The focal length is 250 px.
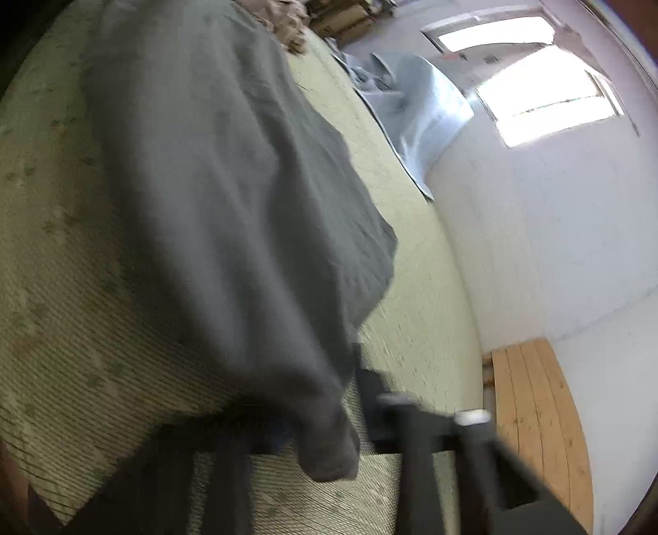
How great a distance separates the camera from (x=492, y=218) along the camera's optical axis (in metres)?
1.068

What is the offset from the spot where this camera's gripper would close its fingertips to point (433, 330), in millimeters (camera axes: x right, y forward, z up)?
(202, 315, -52)

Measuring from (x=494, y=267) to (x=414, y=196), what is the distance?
0.757 m

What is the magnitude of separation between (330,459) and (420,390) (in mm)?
281

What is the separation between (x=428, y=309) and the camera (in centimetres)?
44.9

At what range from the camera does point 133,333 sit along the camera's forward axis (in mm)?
84

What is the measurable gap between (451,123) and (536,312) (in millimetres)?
1067

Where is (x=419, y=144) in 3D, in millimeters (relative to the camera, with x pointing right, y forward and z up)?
(370, 842, 552)

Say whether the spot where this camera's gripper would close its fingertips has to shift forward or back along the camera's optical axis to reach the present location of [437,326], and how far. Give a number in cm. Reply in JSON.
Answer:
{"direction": "forward", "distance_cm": 34.6}

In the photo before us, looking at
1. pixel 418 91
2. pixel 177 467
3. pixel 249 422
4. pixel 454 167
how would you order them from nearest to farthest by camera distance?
1. pixel 177 467
2. pixel 249 422
3. pixel 418 91
4. pixel 454 167

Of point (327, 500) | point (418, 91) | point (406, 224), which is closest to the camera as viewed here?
point (327, 500)

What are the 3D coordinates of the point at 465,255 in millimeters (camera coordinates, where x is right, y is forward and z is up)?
(738, 1191, 147)

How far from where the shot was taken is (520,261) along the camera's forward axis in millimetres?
1035

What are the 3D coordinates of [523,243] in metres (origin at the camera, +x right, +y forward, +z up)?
(1.027, 1.004, 0.211)

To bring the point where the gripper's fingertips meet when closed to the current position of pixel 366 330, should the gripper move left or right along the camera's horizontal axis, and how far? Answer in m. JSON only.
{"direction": "right", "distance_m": 0.038}

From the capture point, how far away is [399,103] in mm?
811

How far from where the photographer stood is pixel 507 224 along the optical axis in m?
1.032

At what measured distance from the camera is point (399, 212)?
489mm

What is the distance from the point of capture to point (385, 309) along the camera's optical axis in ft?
0.955

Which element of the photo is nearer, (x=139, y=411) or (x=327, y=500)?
(x=139, y=411)

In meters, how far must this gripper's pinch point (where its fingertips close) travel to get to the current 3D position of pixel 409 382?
0.216

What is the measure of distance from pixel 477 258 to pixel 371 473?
1276 mm

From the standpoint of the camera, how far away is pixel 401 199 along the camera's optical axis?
0.559 m

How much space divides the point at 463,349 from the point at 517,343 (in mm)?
807

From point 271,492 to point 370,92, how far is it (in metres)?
1.099

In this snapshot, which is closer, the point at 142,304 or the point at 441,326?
the point at 142,304

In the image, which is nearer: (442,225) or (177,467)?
(177,467)
